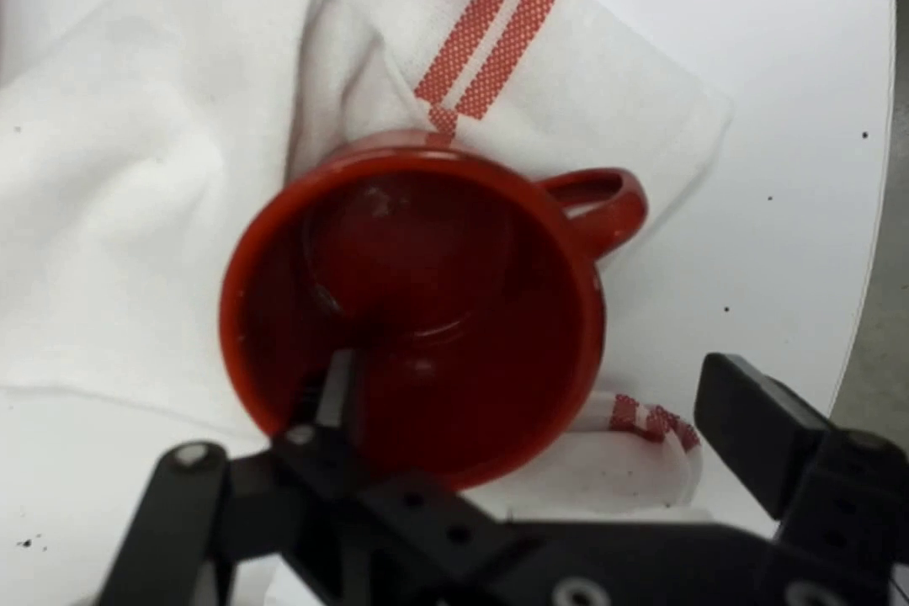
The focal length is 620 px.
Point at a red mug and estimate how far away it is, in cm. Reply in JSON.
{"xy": [412, 259], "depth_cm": 21.3}
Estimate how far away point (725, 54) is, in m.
0.199
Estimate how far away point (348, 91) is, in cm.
18.2
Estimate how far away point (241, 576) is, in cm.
30.2
